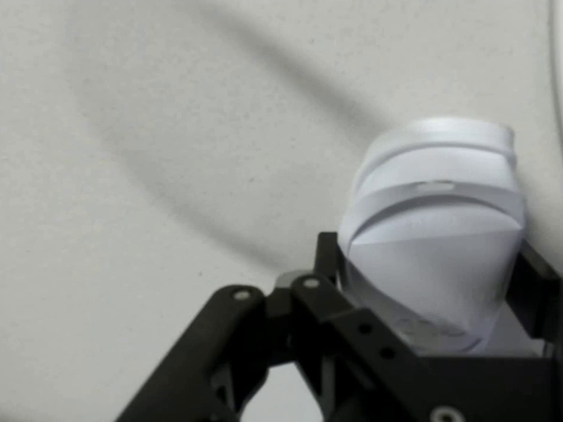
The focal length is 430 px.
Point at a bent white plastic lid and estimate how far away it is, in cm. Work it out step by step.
Position in the image: (432, 227)
Opposite edges: (349, 205), (515, 255)
Span in the image = √((515 − 349)² + (255 − 205)²) = 173 px
True span ≈ 5.7 cm
Depth = focal length × true span / span in the image = 430 × 5.7 / 173 = 14.2 cm
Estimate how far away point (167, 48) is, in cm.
13.8
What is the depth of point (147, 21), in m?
0.135
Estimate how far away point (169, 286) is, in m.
0.180
